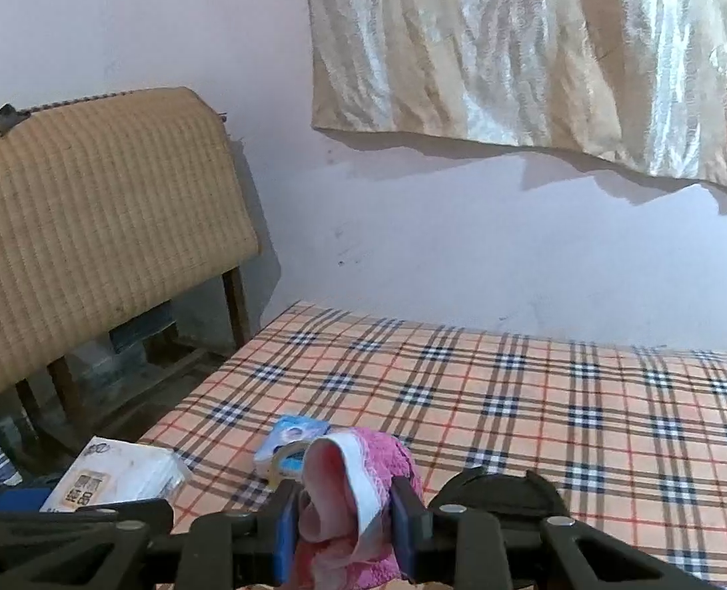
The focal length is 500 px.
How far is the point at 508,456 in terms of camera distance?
0.437 metres

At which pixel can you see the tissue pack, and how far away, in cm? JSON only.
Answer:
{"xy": [118, 477], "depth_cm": 17.4}

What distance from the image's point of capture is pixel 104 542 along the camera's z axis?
7.3cm

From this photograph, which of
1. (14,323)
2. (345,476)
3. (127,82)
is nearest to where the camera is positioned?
(345,476)

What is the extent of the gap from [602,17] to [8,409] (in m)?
1.668

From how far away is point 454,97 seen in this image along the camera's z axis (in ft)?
3.069

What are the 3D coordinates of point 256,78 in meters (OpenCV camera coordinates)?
(-0.251, -0.535, 1.114)

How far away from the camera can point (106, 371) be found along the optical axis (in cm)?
141.6

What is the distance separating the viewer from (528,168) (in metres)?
0.964

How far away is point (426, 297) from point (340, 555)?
3.469 feet

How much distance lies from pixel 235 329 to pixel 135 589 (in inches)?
48.08

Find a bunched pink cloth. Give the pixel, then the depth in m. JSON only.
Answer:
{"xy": [352, 517], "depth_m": 0.112}

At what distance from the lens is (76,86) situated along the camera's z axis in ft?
4.229

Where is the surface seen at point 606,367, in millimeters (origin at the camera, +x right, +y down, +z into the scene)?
(302, 81, 562)

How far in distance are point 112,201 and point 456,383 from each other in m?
0.675

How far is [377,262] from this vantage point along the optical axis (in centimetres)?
117.7

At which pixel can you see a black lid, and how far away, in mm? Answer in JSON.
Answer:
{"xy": [492, 494], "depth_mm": 243}

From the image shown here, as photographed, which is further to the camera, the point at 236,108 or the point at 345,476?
the point at 236,108

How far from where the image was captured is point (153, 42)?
116.1 cm
